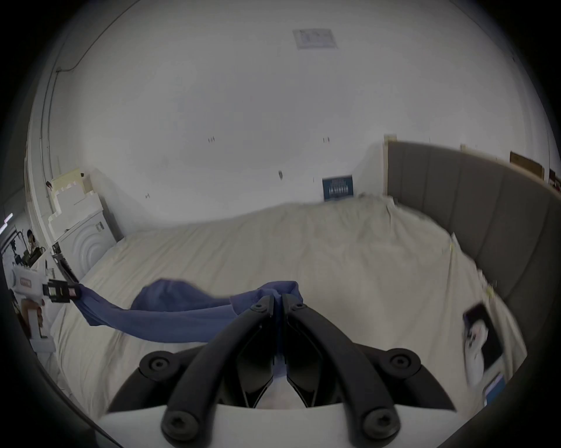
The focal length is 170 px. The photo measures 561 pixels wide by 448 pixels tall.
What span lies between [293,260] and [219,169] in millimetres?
689

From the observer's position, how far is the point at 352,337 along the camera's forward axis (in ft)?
0.801

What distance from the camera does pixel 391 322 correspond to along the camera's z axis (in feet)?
0.782

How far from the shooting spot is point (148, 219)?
3.419 ft

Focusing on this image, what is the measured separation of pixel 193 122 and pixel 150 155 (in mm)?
395

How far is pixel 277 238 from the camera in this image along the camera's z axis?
61.7cm

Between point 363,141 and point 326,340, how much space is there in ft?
3.170

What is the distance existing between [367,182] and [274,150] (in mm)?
554

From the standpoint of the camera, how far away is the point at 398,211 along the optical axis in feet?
1.815

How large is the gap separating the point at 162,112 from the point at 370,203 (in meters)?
1.305

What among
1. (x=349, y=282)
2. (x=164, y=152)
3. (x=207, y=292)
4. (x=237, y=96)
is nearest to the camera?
(x=349, y=282)

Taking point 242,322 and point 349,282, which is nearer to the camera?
point 242,322

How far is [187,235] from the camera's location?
80.7cm

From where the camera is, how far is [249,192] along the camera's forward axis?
3.039 feet

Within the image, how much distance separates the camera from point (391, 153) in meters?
0.654

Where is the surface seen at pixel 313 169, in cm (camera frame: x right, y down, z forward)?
(17.5, -29.7, 85.6)

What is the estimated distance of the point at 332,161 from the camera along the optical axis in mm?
827

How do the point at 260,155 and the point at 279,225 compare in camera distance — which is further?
the point at 260,155

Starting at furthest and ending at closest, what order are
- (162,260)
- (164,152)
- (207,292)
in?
1. (164,152)
2. (162,260)
3. (207,292)

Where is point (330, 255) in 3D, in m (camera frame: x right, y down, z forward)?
(0.143, 0.091, 0.464)

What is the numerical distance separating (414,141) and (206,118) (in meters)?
1.230

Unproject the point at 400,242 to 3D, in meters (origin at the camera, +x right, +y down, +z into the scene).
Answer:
(0.367, 0.054, 0.423)

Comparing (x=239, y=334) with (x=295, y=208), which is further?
(x=295, y=208)
